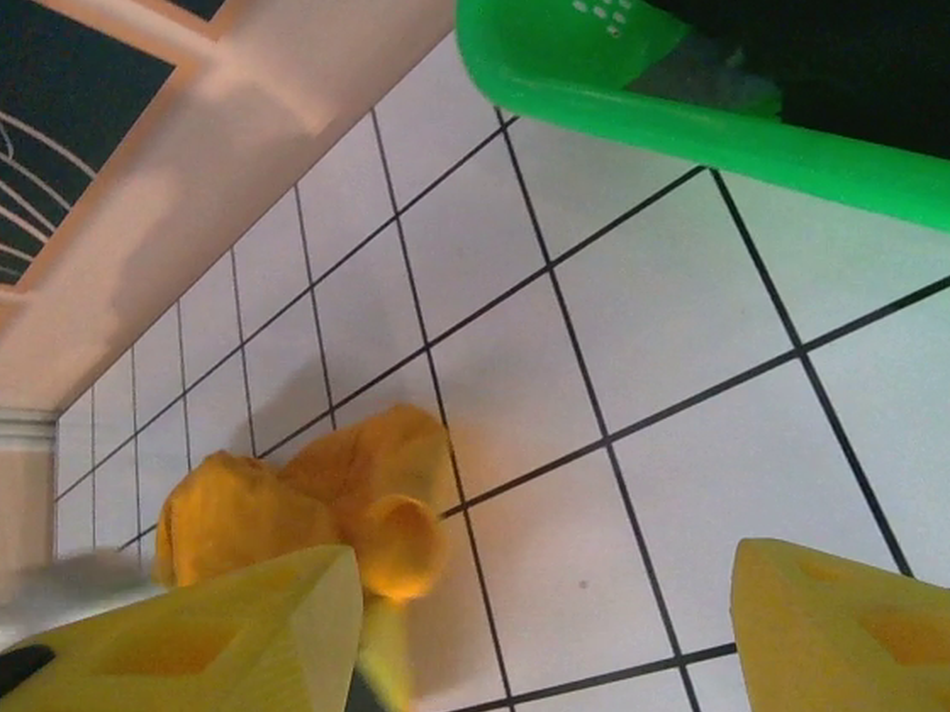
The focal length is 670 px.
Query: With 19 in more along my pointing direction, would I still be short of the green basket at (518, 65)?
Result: no
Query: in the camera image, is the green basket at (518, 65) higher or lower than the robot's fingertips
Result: higher
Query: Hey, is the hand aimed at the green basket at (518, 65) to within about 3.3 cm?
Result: no
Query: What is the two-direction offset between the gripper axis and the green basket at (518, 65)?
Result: left: 0.3 in and up: 1.8 in
